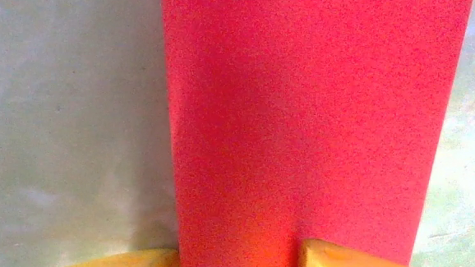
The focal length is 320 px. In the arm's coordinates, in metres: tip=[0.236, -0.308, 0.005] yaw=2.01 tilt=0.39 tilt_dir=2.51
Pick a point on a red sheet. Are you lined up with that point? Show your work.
Red sheet: pixel (313, 48)
Spot straight below the gripper: (232, 234)
Offset right in the image ≈ 0.018 m
Offset up in the image ≈ 0.053 m
Image right, in the arm's axes = (cos(yaw), sin(yaw)) = (cos(2.01), sin(2.01)) = (-0.425, 0.905)
Image up, in the arm's axes = (-sin(yaw), cos(yaw)) = (-0.905, -0.425)
Move = offset right × image right + offset up × image up = 0.018 × (-0.425, 0.905) + 0.053 × (-0.905, -0.425) = (-0.056, -0.006) m
Goal = tip + move = (0.236, -0.308) + (-0.056, -0.006) = (0.180, -0.314) m
Length of the move = √((-0.056)² + (-0.006)²) = 0.056 m
Lined up (within 0.02 m)? 0.056 ≥ 0.02, so no
